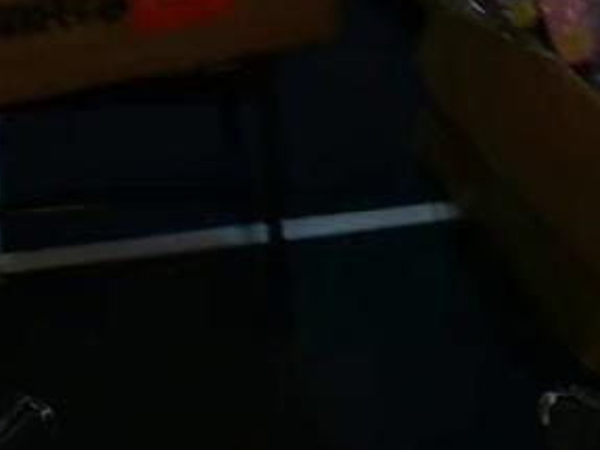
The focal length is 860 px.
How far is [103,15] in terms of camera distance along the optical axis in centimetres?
72.3

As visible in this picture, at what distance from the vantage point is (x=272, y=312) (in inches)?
43.71

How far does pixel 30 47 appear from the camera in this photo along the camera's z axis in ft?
2.336

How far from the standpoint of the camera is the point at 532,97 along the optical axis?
1019 millimetres

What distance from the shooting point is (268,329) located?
42.78 inches

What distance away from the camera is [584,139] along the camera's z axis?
963mm

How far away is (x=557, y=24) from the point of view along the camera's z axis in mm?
975

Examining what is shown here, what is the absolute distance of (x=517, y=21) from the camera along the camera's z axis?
100.1 centimetres

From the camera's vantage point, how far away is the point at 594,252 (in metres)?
0.991
